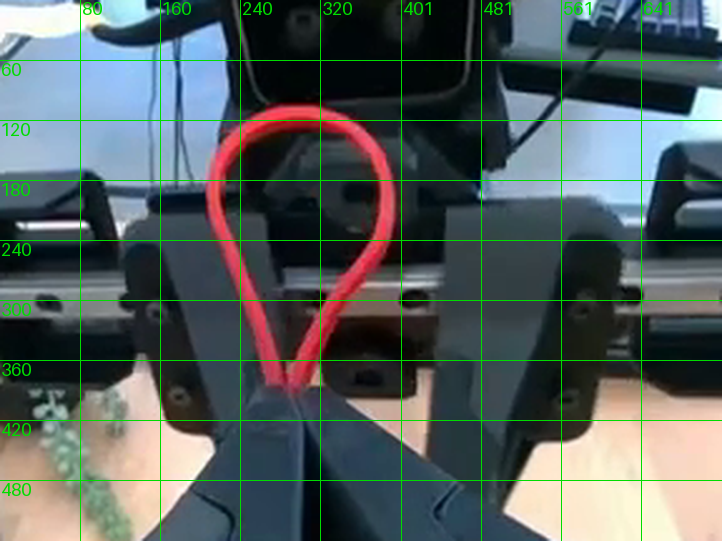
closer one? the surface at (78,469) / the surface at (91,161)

The surface at (78,469)

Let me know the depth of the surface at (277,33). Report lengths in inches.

About 6.3 in

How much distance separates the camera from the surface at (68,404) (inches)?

About 19.1 in

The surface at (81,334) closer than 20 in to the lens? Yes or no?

Yes

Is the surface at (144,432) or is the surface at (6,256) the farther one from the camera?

The surface at (144,432)

